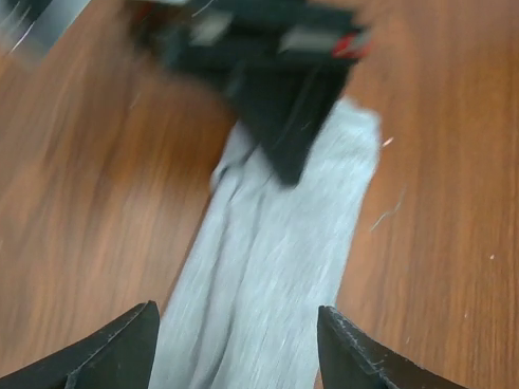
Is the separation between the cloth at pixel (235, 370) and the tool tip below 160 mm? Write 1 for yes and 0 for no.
1

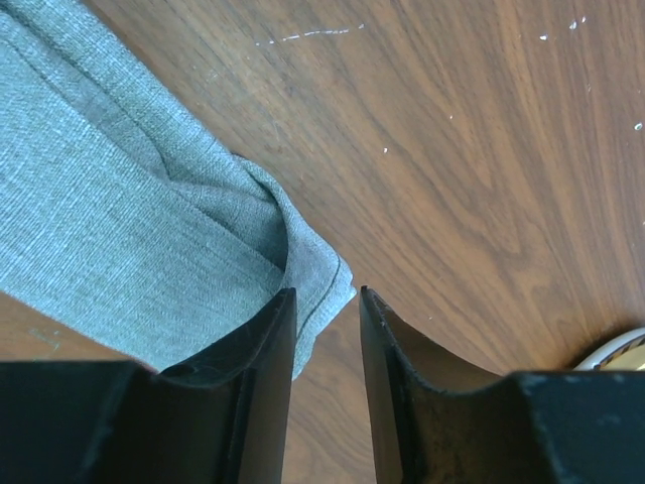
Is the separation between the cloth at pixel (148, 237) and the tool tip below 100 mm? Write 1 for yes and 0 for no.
1

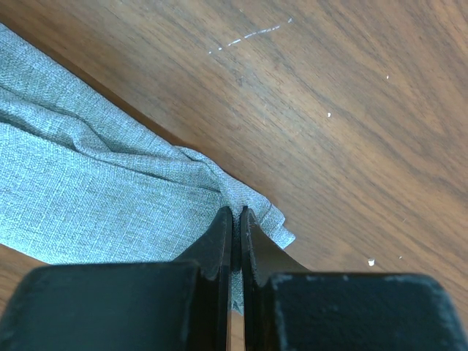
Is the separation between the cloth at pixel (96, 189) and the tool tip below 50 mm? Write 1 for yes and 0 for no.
0

